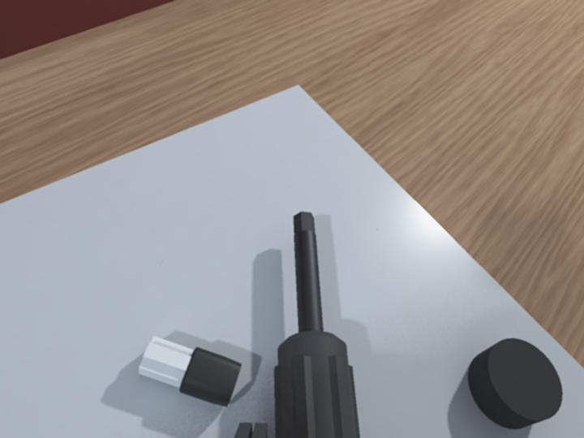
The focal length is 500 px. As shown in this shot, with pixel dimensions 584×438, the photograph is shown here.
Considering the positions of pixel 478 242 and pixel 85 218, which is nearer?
pixel 85 218

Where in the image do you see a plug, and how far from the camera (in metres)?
(191, 371), 0.167 metres

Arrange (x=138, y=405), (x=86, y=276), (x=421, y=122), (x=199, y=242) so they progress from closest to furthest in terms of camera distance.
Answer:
(x=138, y=405) < (x=86, y=276) < (x=199, y=242) < (x=421, y=122)

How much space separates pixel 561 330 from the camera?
235mm

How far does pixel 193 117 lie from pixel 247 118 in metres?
0.027

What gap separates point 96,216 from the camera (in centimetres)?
20.3

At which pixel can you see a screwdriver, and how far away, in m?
(312,358), 0.167 m

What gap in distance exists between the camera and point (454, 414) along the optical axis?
197 millimetres

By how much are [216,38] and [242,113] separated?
2.36 inches

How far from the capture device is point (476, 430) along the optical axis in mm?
196

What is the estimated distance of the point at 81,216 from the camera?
20.2 centimetres

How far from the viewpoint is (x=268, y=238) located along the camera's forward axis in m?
0.220

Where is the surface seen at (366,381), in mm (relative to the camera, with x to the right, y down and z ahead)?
(29, 63, 195)

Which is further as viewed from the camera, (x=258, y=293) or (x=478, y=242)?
(x=478, y=242)

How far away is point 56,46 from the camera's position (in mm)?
251

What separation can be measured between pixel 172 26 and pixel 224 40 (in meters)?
0.030

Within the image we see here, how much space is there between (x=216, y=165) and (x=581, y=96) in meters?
0.279

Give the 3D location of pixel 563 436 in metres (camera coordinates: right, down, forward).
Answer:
(0.110, 0.088, 0.204)

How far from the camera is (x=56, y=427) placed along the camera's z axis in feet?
0.520

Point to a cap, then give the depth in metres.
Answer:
(515,384), 0.194 metres
